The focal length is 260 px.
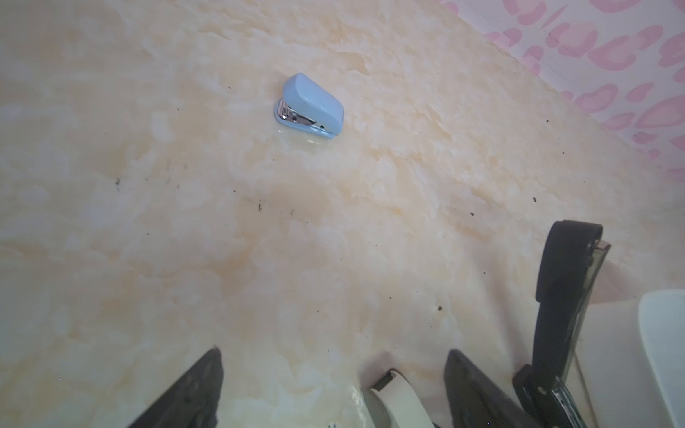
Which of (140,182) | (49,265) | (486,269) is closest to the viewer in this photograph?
(49,265)

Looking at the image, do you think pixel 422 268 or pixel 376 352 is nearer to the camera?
pixel 376 352

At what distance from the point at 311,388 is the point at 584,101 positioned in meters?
0.686

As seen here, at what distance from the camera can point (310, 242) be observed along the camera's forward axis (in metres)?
0.216

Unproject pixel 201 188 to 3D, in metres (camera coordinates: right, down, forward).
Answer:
(-0.107, -0.018, 0.193)

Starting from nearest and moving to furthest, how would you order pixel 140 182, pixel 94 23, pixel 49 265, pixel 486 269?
pixel 49 265
pixel 140 182
pixel 94 23
pixel 486 269

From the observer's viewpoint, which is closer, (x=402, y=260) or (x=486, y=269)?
(x=402, y=260)

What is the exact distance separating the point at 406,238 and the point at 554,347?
14.1cm

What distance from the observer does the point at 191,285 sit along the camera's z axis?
17.2cm

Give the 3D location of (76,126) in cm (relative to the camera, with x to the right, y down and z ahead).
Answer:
(-18.3, -5.7, 17.2)

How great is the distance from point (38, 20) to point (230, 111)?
142mm

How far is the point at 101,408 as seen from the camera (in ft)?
0.449

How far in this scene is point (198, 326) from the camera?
167 millimetres

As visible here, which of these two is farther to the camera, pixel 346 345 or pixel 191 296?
pixel 346 345

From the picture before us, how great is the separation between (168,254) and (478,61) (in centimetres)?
47.8

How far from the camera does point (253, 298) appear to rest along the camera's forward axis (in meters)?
0.185

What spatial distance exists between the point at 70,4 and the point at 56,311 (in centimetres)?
21.8

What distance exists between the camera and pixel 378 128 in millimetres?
287

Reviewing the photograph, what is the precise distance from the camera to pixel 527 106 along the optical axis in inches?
17.07

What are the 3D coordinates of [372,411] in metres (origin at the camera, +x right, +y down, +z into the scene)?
(0.021, 0.136, 0.194)

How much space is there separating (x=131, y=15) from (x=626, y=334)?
0.514 metres

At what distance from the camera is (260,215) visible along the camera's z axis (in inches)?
8.09

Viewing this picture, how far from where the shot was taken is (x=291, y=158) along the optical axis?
233mm
